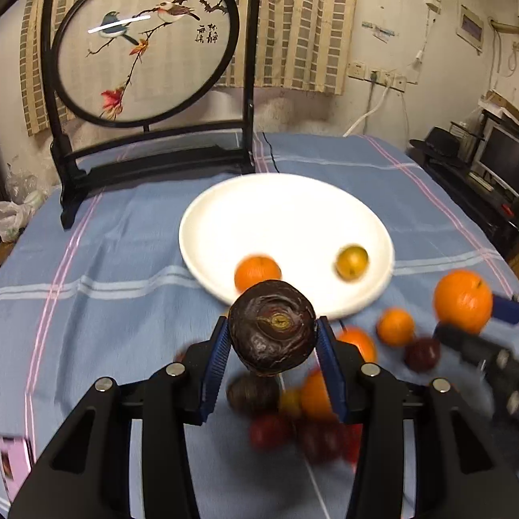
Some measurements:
To stop the dark brown fruit at (x=272, y=319) from being pushed sideways into the orange at (x=462, y=298), which side of the dark brown fruit at (x=272, y=319) should a stopper go on, right or left, as the camera sees it?
Right
In a Ken Burns effect going from the orange at (x=462, y=298) to the dark brown fruit at (x=272, y=319), does the view drift left or right?
Left
